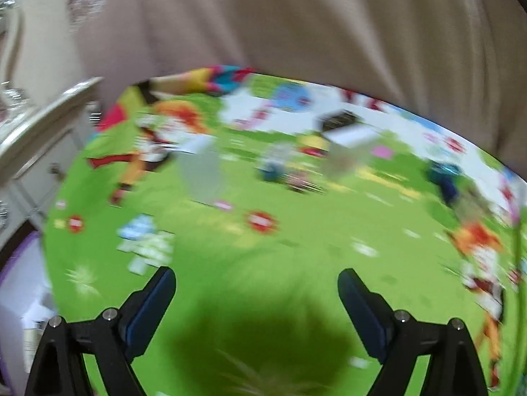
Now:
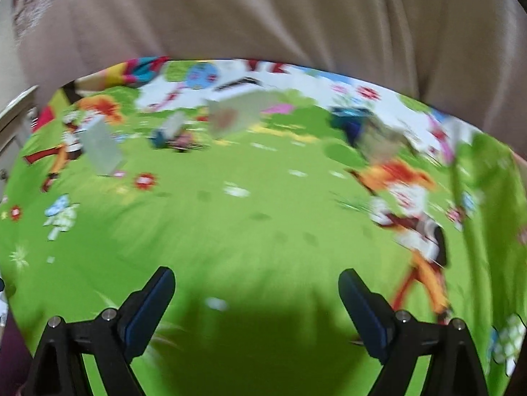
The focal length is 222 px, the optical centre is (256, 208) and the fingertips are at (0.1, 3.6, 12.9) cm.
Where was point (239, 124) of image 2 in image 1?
[350, 167]
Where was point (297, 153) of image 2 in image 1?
[407, 210]
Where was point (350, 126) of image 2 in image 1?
[445, 184]
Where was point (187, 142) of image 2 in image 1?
[301, 180]
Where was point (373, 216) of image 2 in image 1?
[463, 280]
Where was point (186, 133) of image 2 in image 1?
[297, 169]
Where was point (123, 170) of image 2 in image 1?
[228, 202]
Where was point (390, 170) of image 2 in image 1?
[473, 232]
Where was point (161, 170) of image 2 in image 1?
[278, 211]
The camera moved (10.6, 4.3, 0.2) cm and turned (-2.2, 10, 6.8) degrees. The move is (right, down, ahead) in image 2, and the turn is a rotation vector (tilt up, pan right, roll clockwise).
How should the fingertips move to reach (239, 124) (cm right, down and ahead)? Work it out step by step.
Same point in image 1: (350, 167)
Lens distortion: too large to triangulate
Estimated depth ≈ 31.9 cm
Right of the camera ≈ -2.5 cm
Down from the camera ≈ -12.8 cm
Offset = (right, down, depth) - fingertips = (-2.5, -12.8, 31.9) - (0.1, 3.6, 12.9) = (-2.6, -16.4, 19.0) cm
Between the fingers? no
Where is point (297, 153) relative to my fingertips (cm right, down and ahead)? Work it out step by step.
Same point in image 1: (407, 210)
Lens distortion: too large to triangulate
Estimated depth ≈ 28.5 cm
Right of the camera ≈ 5.4 cm
Down from the camera ≈ -7.3 cm
Offset = (right, down, depth) - fingertips = (5.4, -7.3, 28.5) - (0.1, 3.6, 12.9) = (5.3, -10.9, 15.6) cm
Between the fingers? no
